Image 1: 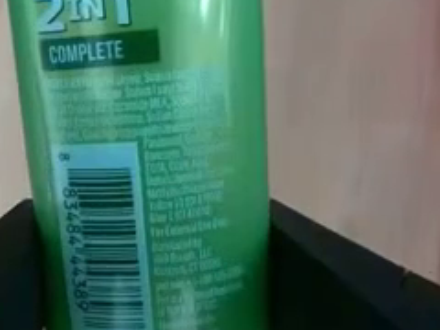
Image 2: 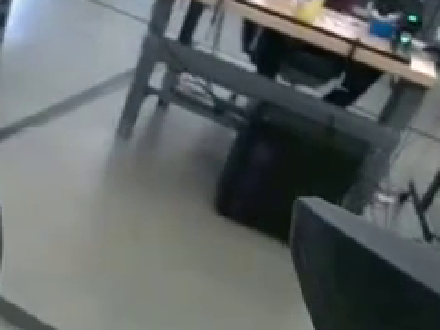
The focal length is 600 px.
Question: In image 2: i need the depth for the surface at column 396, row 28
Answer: 116.7 inches.

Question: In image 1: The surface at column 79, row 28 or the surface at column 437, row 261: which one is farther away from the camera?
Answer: The surface at column 437, row 261.

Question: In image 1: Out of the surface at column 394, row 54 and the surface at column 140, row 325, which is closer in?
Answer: The surface at column 140, row 325.

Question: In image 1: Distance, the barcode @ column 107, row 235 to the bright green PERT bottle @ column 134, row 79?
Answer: 0.9 inches.

